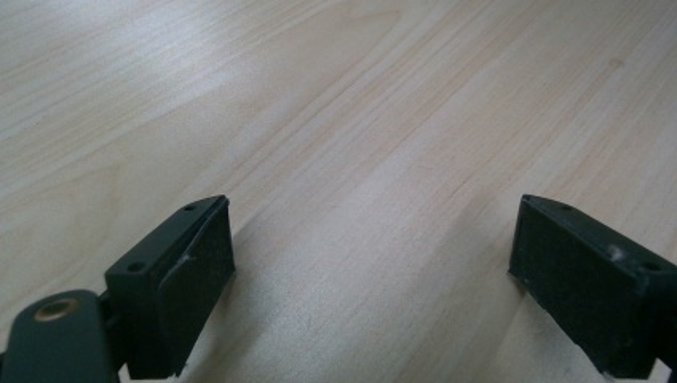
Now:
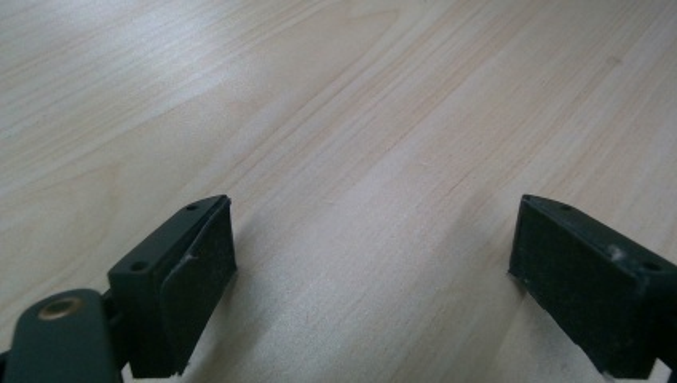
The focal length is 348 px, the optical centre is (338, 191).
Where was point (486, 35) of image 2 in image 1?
[488, 37]
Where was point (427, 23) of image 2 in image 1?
[429, 24]
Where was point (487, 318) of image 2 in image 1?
[490, 321]
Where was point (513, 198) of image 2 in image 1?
[515, 201]
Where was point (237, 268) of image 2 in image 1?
[235, 269]
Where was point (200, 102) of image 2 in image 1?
[201, 104]
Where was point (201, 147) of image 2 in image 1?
[203, 149]
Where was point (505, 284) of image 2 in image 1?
[505, 285]
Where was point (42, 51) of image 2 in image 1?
[42, 52]
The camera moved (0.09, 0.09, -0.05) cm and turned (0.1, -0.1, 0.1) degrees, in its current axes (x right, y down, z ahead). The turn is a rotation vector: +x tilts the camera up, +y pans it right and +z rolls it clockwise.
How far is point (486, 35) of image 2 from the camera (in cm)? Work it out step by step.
In image 1: (488, 37)
Lens distortion: small
Corrected for the turn = (488, 37) rotated by (-0.1, 0.1, -0.1) degrees = (488, 37)
Shift in x = 488 - 486 = 2 px, too small to triangulate
Depth by eye ~ 15.4 cm
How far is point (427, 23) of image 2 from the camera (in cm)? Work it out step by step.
In image 1: (429, 24)
Lens distortion: small
Corrected for the turn = (429, 24) rotated by (-0.1, 0.1, -0.1) degrees = (429, 25)
Shift in x = 429 - 427 = 2 px, too small to triangulate
Depth by eye ~ 15.8 cm
